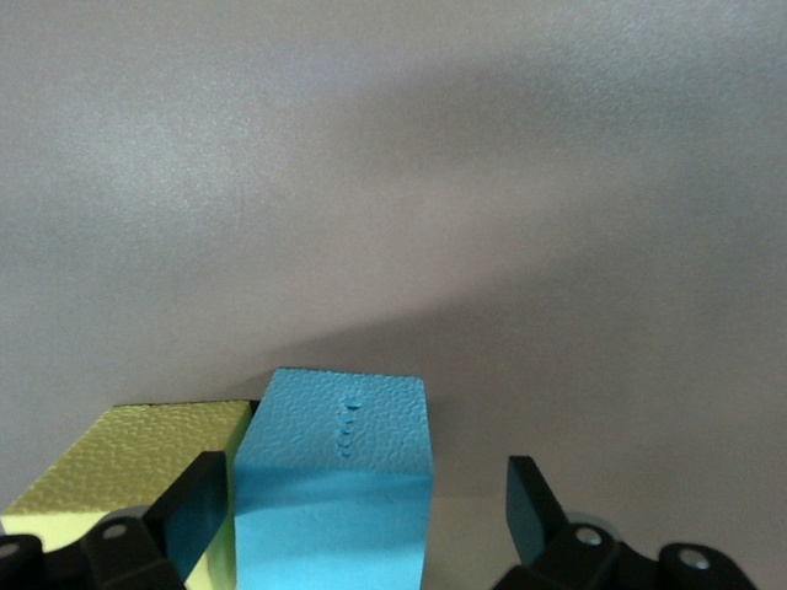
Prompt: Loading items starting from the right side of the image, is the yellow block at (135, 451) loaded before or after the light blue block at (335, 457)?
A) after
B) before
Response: A

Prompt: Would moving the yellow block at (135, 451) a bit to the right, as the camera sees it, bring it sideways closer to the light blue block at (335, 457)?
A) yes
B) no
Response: A

